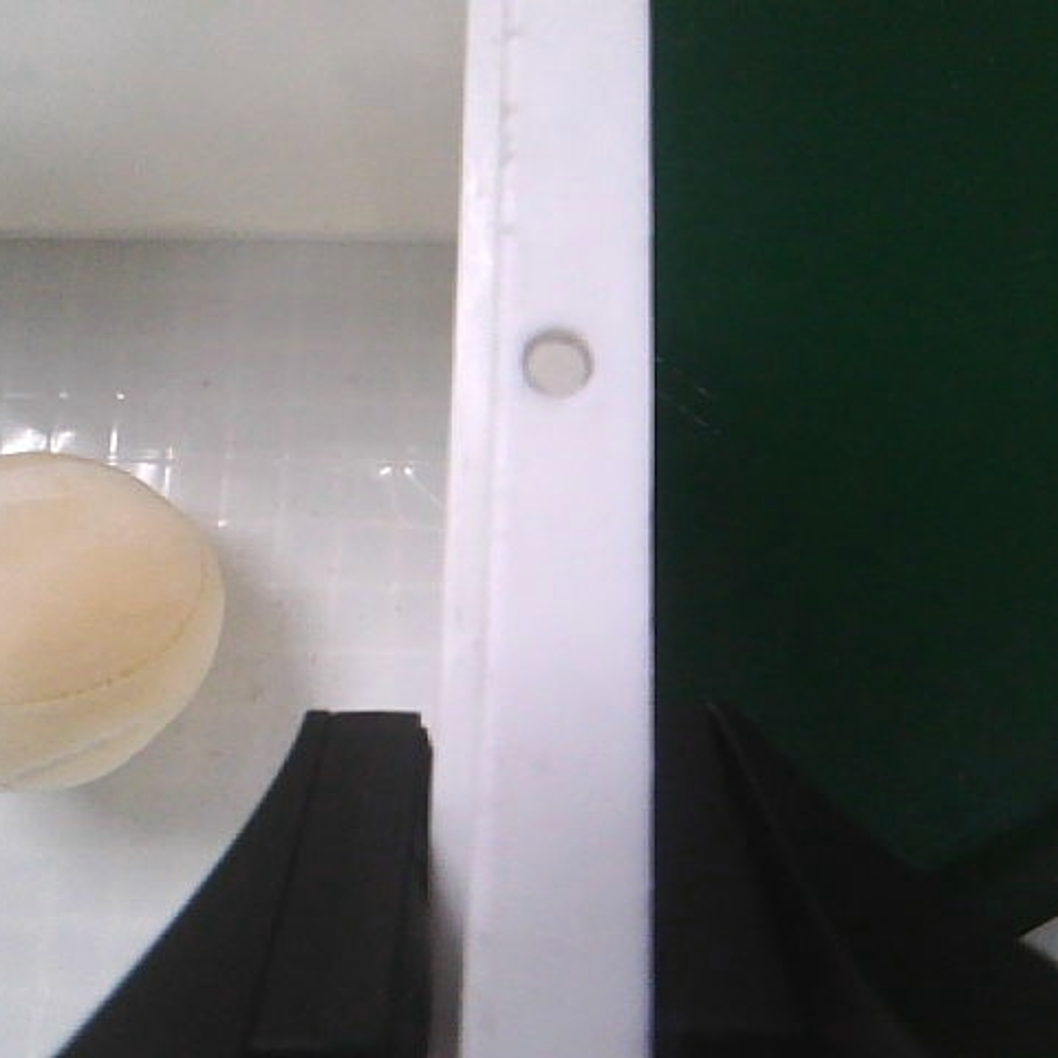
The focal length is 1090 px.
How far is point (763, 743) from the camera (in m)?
0.099
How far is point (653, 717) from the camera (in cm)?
9.5
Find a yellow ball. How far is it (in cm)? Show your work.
Pixel: (40, 624)
Edges: (41, 455), (41, 790)
Apparent size = 790 - 455 = 335 px
Actual size ≈ 8.2 cm
Distance = focal length × actual size / apparent size = 1090 × 8.2 / 335 = 26.7 cm
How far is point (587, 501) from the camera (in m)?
0.094
